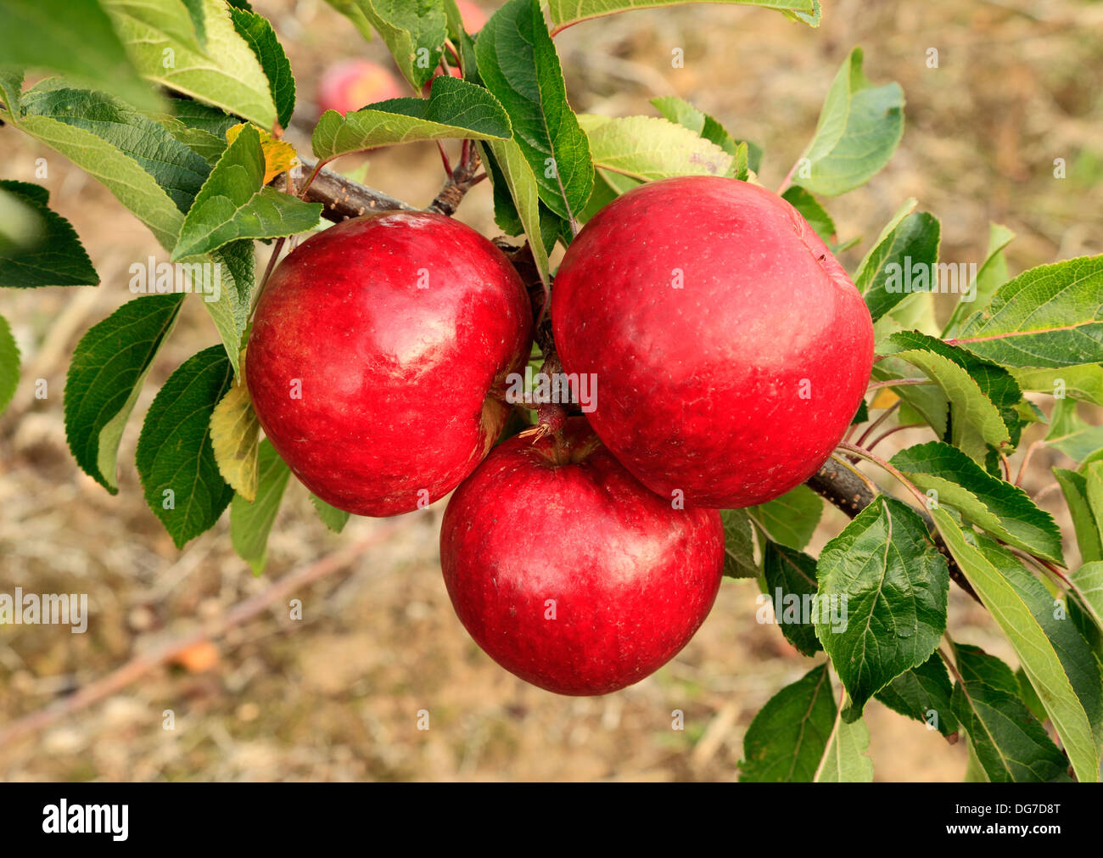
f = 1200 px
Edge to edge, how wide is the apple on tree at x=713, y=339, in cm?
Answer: 7.5 cm
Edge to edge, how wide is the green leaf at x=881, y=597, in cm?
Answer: 3.0 cm
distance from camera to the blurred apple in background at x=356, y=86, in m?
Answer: 0.890 m
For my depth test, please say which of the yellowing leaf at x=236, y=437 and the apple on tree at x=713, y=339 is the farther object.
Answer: The yellowing leaf
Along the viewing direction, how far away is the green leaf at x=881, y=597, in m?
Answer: 0.289 m
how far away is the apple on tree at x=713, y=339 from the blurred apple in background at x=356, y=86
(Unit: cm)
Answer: 69.5 cm
